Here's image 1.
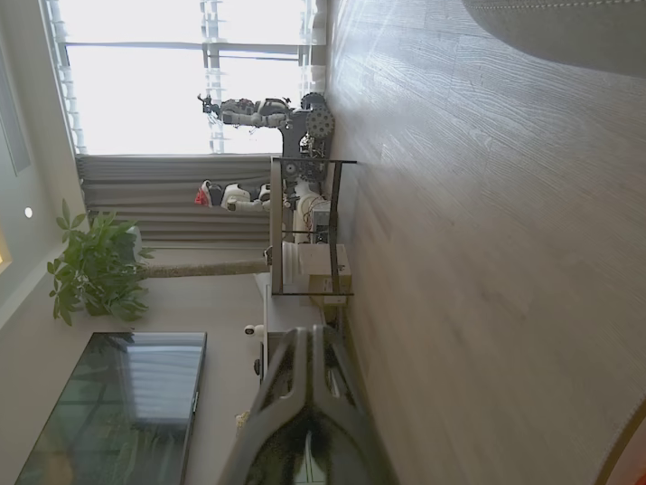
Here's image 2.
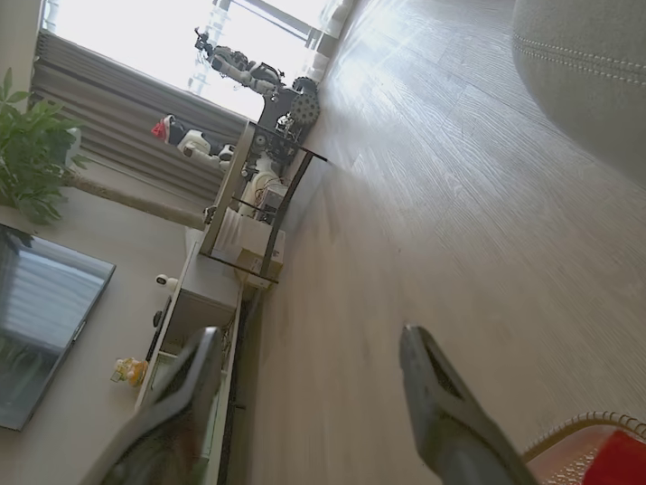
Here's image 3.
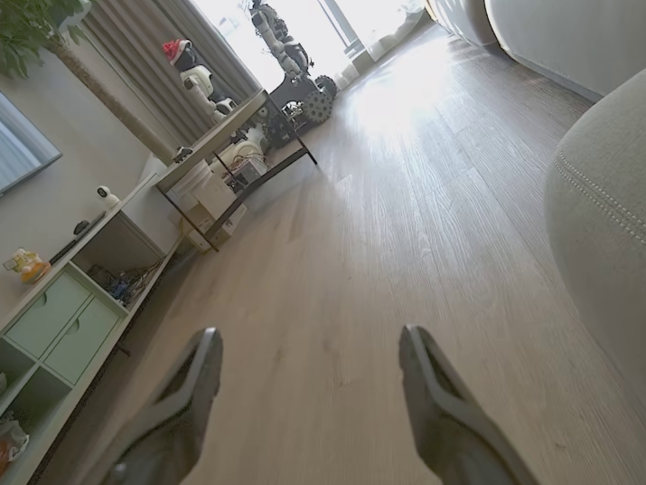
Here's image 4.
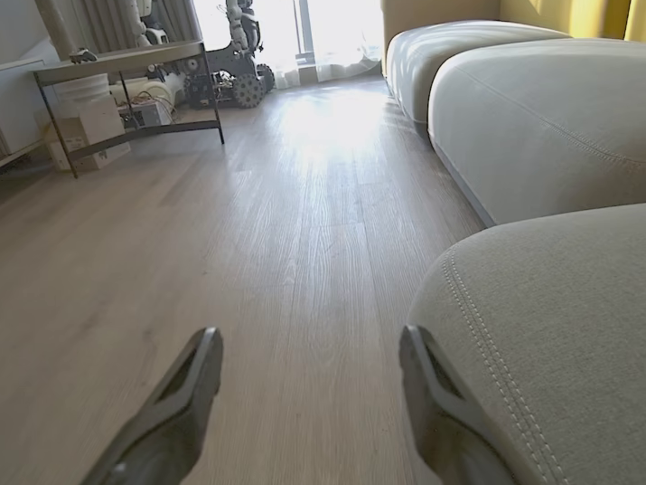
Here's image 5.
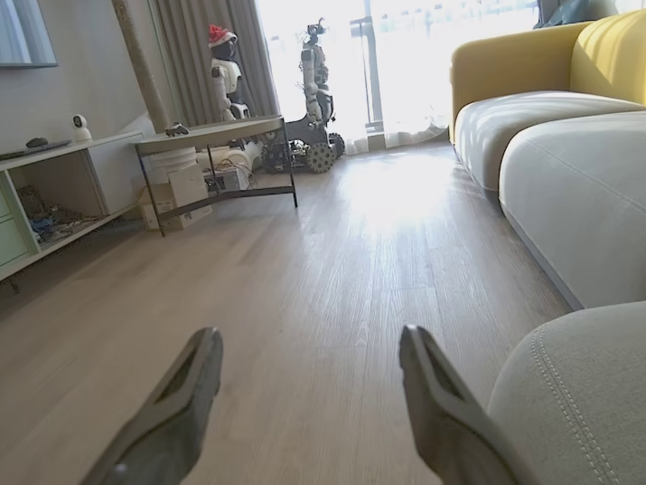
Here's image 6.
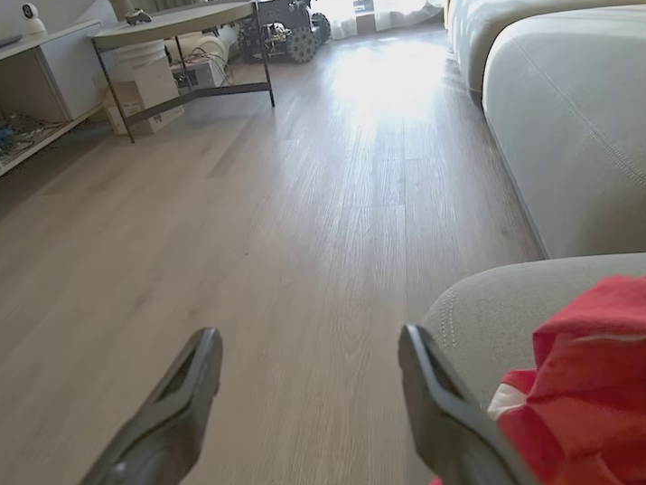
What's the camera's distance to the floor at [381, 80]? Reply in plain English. About 2.21 meters from the camera.
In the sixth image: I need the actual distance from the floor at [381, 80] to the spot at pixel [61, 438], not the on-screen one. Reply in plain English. Just about 1.98 meters.
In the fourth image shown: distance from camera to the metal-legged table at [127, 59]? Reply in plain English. It's roughly 1.76 meters from the lens.
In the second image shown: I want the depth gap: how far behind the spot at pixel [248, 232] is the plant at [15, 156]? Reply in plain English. About 0.51 meters.
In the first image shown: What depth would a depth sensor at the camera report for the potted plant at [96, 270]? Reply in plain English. I'd estimate 3.23 meters.
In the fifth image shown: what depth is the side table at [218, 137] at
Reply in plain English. It's 1.94 meters away.
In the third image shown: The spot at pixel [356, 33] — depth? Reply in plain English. Somewhere near 3.52 meters.
